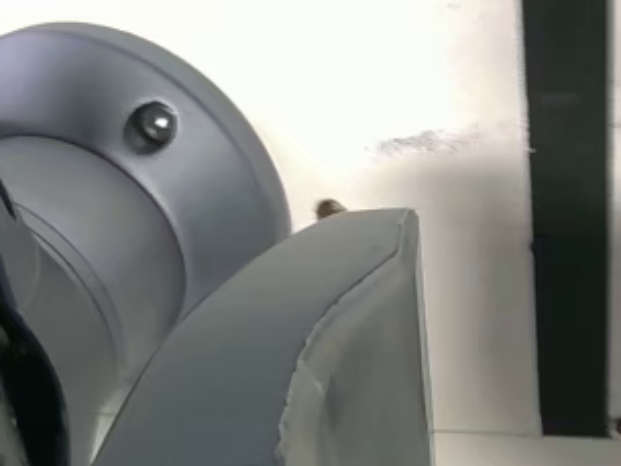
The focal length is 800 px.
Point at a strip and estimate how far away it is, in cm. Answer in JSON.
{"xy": [569, 149], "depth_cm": 19.1}
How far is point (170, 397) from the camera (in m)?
0.083
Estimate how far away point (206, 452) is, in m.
0.077
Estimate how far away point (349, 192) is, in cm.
20.7
